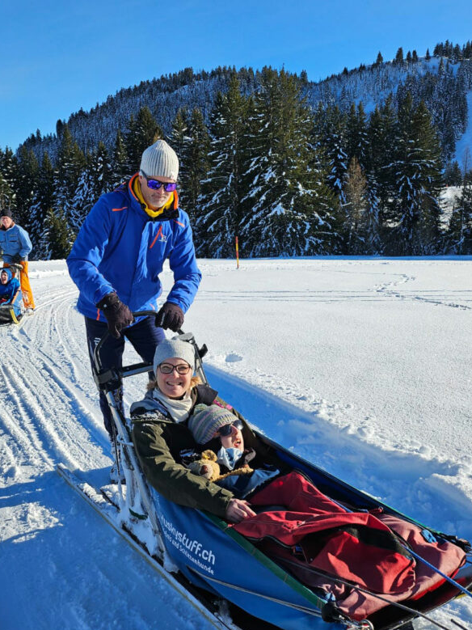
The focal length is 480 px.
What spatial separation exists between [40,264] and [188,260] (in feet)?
59.8

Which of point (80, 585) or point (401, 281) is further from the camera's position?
point (401, 281)

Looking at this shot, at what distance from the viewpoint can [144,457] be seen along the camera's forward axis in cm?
220

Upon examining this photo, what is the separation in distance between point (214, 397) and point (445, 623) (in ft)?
4.99

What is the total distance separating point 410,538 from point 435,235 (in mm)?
31532

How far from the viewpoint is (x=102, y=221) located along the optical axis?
281 centimetres

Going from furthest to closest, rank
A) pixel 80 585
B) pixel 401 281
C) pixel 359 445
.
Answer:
pixel 401 281
pixel 359 445
pixel 80 585

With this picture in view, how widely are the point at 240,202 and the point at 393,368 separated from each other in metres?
25.3

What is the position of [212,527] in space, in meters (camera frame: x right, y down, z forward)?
(-0.09, 0.84, 1.87)

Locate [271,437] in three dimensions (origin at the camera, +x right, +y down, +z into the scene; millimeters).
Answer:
(299, 1028, 4045)

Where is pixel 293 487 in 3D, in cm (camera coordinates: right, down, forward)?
(25, 75, 210)

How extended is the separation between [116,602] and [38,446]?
6.46ft

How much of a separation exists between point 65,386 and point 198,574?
3641 millimetres

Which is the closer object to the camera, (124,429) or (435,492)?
(124,429)

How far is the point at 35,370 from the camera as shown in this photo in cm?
578

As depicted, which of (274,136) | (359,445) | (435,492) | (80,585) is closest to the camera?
(80,585)

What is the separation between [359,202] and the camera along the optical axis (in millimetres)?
30233

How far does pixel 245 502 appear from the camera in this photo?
197cm

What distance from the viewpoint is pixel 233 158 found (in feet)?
97.3

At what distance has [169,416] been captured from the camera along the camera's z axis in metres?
2.54

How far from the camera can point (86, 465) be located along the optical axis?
3567mm

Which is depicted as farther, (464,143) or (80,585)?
(464,143)

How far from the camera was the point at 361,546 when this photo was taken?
1.74 meters
